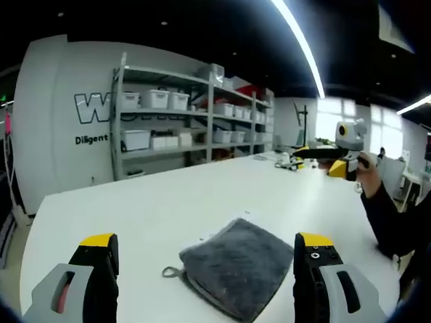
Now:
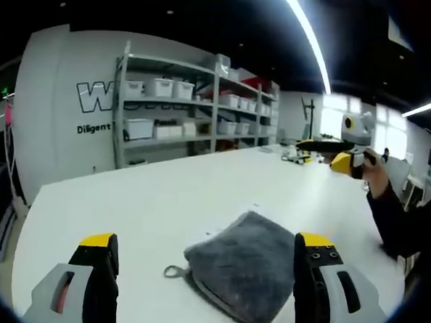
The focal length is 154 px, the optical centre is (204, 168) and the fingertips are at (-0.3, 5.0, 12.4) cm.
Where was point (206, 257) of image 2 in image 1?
[199, 258]
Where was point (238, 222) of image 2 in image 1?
[227, 228]
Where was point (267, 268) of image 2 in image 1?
[251, 268]
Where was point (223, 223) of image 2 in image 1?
[215, 229]
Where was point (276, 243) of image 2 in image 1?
[263, 246]
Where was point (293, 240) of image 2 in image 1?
[280, 243]
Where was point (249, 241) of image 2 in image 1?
[238, 244]
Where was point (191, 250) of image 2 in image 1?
[186, 252]
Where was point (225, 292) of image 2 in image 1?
[214, 288]
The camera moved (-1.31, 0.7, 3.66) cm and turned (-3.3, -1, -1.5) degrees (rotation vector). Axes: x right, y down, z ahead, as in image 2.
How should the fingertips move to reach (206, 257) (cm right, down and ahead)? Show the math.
In image 1: (199, 258)
Lens distortion: too large to triangulate
Depth by eye ~ 19.8 cm
Right of the camera ~ 0.4 cm
Down from the camera ~ 13.0 cm
Offset = (right, down, depth) - fingertips = (0.4, 13.0, 19.8) - (-0.3, 5.0, 12.4) = (0.7, 8.0, 7.4) cm
Between the fingers? no
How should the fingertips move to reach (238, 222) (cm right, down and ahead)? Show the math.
In image 1: (227, 228)
Lens distortion: small
With the camera's turn undone = (227, 228) rotated by (3.3, 1, 1.5) degrees = (228, 219)
Disparity in x = 228 - 238 = -10 px
Pixels from centre = 228 - 204 = 24 px
Depth = (focal length * move right - pixels from centre * move ahead) / disparity = (154 * (-1.31) - 24 * 3.66) / (-10) = (-201.74 - 87.84) / (-10) = -289.58 / (-10) = 29.0 cm
Right of the camera ~ 6.8 cm
Down from the camera ~ 10.8 cm
Offset = (right, down, depth) - fingertips = (6.8, 10.8, 29.0) - (-0.3, 5.0, 12.4) = (7.1, 5.8, 16.6) cm
Between the fingers? no
